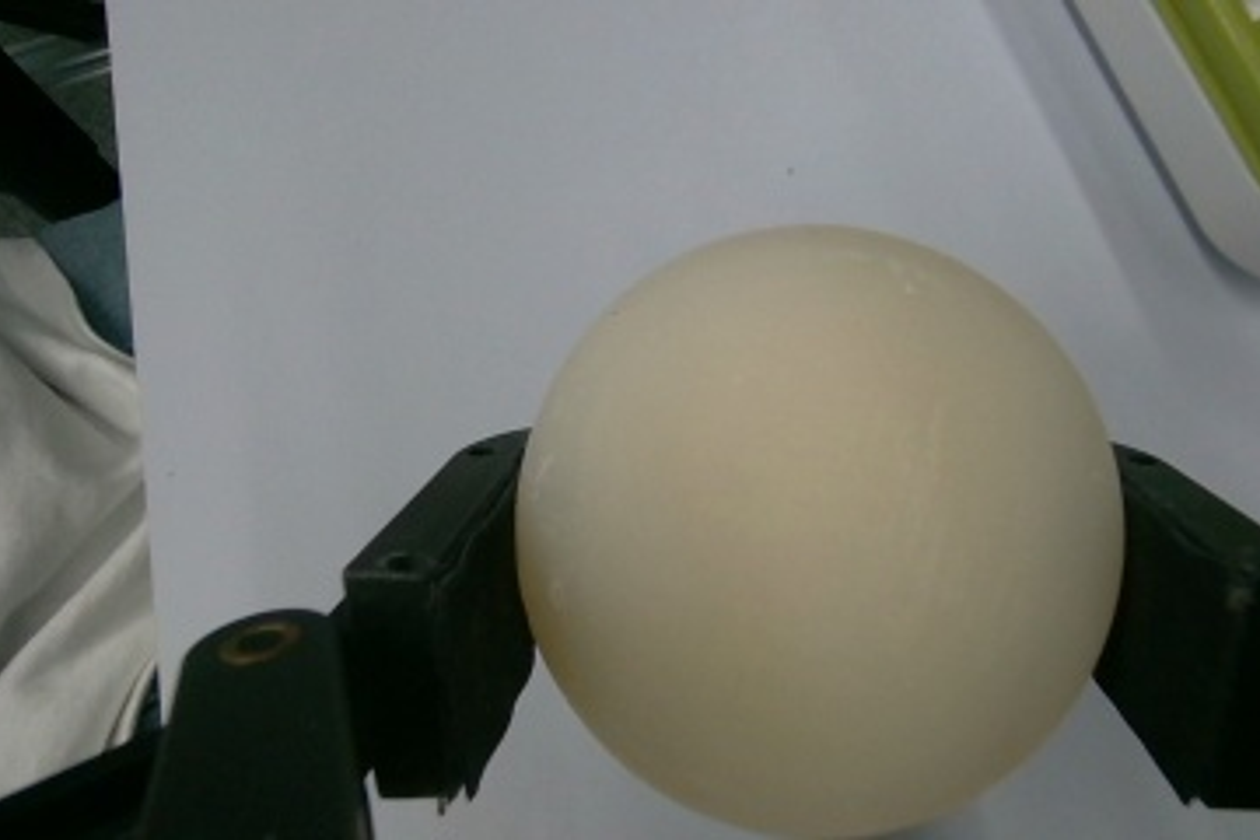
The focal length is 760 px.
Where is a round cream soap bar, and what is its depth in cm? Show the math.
Location: (820, 498)
Endpoints: (519, 532), (1121, 532)
Span in pixels = 1121 - 519 = 602 px
Physical span: about 6.2 cm
Depth = focal length * physical span / span in pixels = 760 * 6.2 / 602 = 7.8 cm
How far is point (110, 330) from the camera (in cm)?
29.3
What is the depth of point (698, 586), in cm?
7.2
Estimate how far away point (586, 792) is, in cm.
14.5
